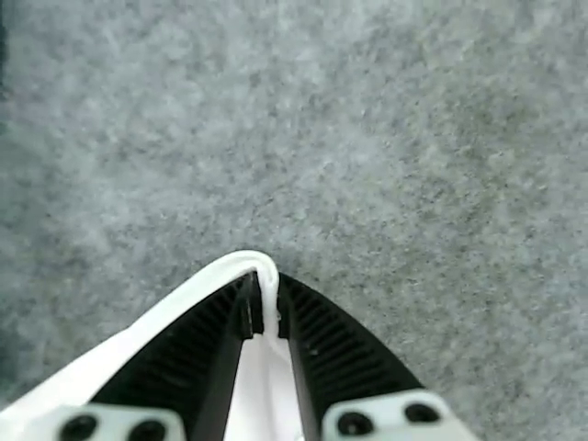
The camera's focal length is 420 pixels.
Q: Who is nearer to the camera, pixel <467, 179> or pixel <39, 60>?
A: Going with pixel <39, 60>.
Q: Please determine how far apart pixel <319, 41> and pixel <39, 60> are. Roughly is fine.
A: About 7 centimeters apart.
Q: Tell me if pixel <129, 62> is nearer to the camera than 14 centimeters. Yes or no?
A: Yes
